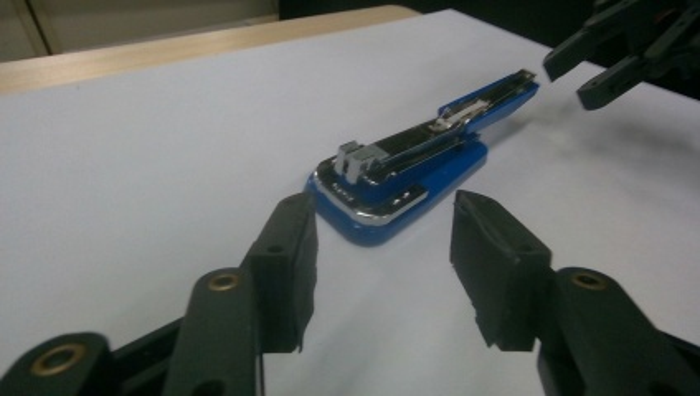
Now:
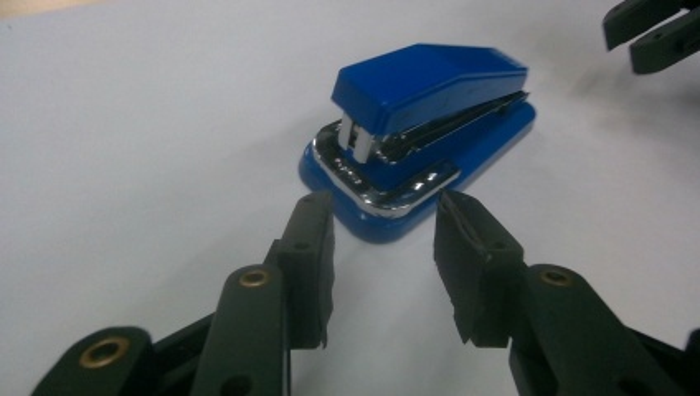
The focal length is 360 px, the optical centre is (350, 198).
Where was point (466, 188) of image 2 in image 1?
[435, 206]
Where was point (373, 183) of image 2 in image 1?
[363, 201]
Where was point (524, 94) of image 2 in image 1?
[476, 135]
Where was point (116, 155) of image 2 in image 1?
[162, 187]
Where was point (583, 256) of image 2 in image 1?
hidden
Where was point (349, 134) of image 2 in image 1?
[343, 163]
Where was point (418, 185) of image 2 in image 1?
[395, 201]
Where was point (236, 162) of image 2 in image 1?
[255, 190]
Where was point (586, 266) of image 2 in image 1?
hidden
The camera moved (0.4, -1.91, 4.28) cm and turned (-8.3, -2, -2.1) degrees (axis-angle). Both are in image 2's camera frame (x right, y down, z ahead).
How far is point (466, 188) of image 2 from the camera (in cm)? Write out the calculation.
In image 1: (435, 206)
Lens distortion: small
With the camera's turn undone = (435, 206) rotated by (8.3, 2, 2.1) degrees = (450, 157)
Parallax in y = 157 - 188 = -31 px
Pixels from centre = 157 - 198 = -41 px
Depth = (focal length * move down - pixels from centre * move ahead) / parallax = (360 * (-1.91) - (-41) * 4.28) / (-31) = (-687.6 - (-175.48)) / (-31) = -512.12 / (-31) = 16.5 cm
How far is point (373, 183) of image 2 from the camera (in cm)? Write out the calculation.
In image 1: (363, 201)
Lens distortion: small
With the camera's turn undone = (363, 201) rotated by (8.3, 2, 2.1) degrees = (377, 149)
Parallax in y = 149 - 183 = -34 px
Pixels from centre = 149 - 198 = -49 px
Depth = (focal length * move down - pixels from centre * move ahead) / parallax = (360 * (-1.91) - (-49) * 4.28) / (-34) = (-687.6 - (-209.72)) / (-34) = -477.88 / (-34) = 14.1 cm
